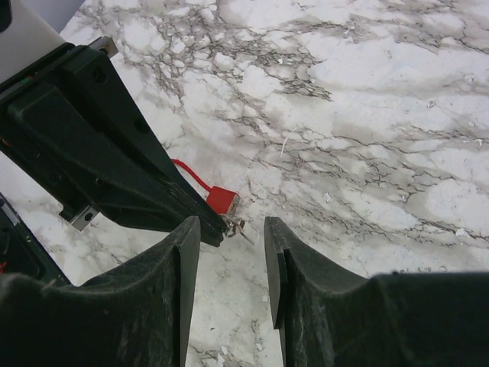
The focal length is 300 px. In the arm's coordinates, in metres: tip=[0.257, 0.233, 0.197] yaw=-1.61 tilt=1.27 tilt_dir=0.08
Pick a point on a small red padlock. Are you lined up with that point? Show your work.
Small red padlock: pixel (222, 200)
Spot straight below the gripper: (297, 261)
Error right in the image ≈ -0.076 m
Error up in the image ≈ 0.067 m
Image right, in the arm's axes = (cos(yaw), sin(yaw)) = (cos(-1.61), sin(-1.61)) = (-0.039, -0.999)
Image up, in the arm's axes = (-sin(yaw), cos(yaw)) = (0.999, -0.039)
Move = error right × image right + error up × image up = -0.076 × (-0.039, -0.999) + 0.067 × (0.999, -0.039) = (0.070, 0.073) m
Target = tip + move = (0.257, 0.233) + (0.070, 0.073) = (0.327, 0.306) m
Length of the move = √(0.070² + 0.073²) = 0.101 m
Lined up (within 0.02 m)? 0.101 ≥ 0.02, so no
